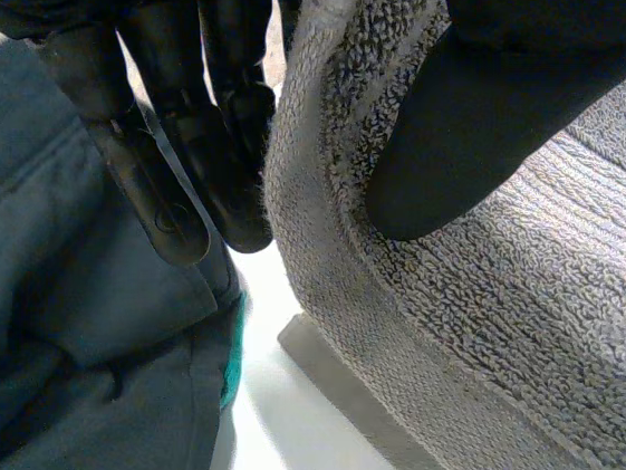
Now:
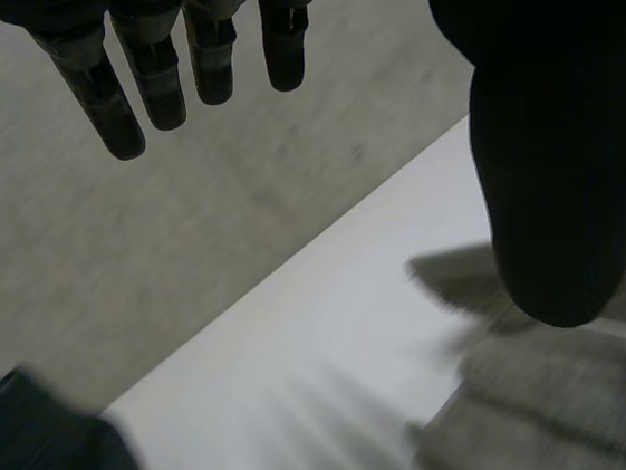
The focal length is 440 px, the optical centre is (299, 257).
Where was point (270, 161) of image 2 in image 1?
out of view
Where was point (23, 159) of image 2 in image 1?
out of view
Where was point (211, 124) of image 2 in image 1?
out of view
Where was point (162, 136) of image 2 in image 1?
out of view
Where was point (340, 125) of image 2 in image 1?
out of view
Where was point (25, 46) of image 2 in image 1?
out of view
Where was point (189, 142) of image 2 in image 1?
out of view
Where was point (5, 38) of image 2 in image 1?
out of view
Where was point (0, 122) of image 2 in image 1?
out of view
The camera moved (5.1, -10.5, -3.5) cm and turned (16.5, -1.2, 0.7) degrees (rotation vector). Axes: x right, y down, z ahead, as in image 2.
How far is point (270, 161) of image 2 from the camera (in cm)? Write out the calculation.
In image 1: out of view, so can't triangulate
Depth ≈ 70.0 cm
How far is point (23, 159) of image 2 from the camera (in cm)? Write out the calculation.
In image 1: out of view, so can't triangulate
Depth ≈ 57.0 cm
